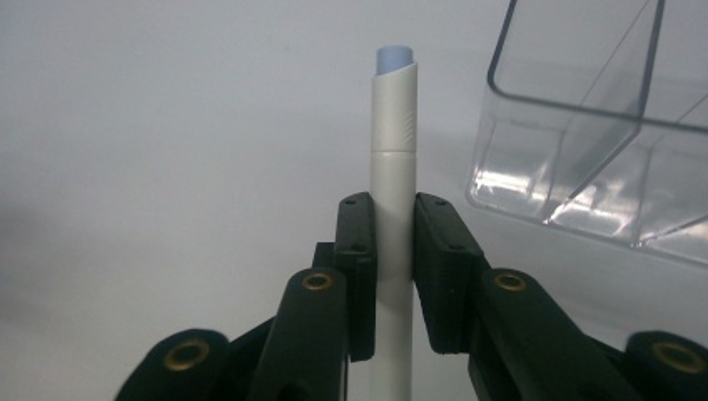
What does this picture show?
It shows a black gripper holding a white, pen-like stick with a light blue tip near a clear divided container.
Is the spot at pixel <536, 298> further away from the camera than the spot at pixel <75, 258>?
Nope.
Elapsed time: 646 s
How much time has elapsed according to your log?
646 s
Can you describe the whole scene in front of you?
My two dark gripper fingers are closed around a slim white pen-like object with a pale blue end. Behind it is a plain, light-coloured surface. A clear plastic container with dividers is partly visible at the upper right.
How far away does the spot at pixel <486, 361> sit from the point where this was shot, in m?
0.065 meters.
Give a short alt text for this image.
Gripper holding a white pen-like object
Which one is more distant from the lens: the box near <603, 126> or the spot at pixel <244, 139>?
The spot at pixel <244, 139>.
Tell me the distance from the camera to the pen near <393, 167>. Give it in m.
0.084 meters.
